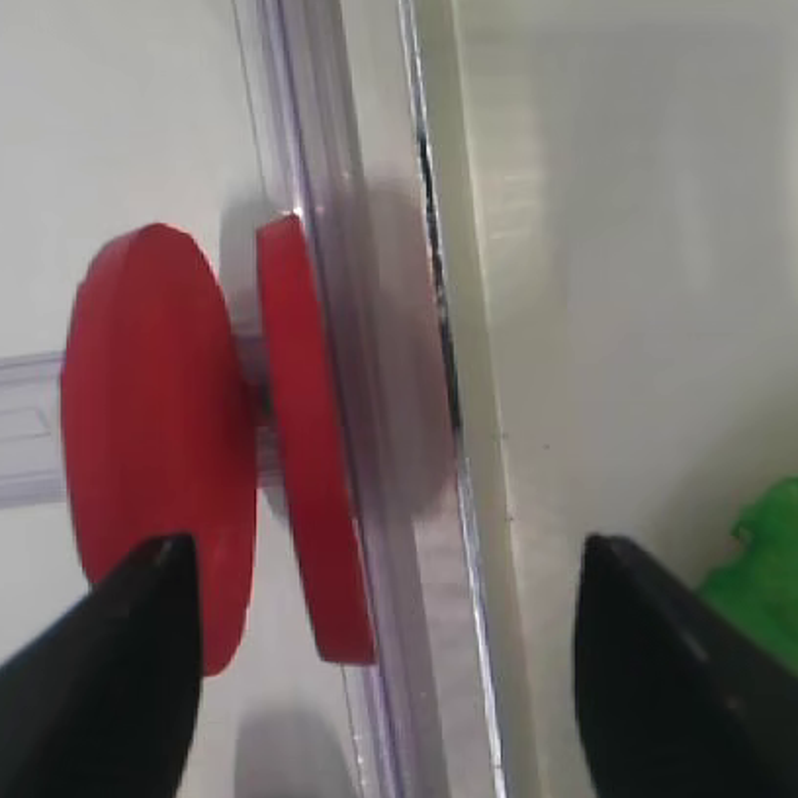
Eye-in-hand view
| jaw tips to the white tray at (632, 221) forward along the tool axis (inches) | 4.0 |
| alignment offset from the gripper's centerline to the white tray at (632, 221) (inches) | 2.1 right; 0.8 up |
